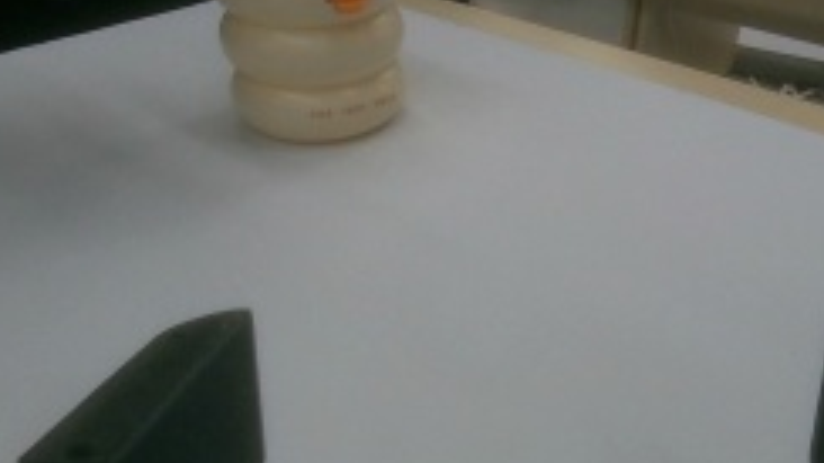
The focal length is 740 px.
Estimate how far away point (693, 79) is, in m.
0.558
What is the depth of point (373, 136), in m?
0.428
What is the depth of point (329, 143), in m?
0.420
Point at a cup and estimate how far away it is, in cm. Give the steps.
Pixel: (312, 28)
Edges: (221, 37), (403, 27)
Size in pixels = √((403 - 221)² + (37 - 27)²) = 182 px
True size ≈ 9.9 cm
Distance = focal length × true size / size in pixels = 740 × 9.9 / 182 = 40.3 cm
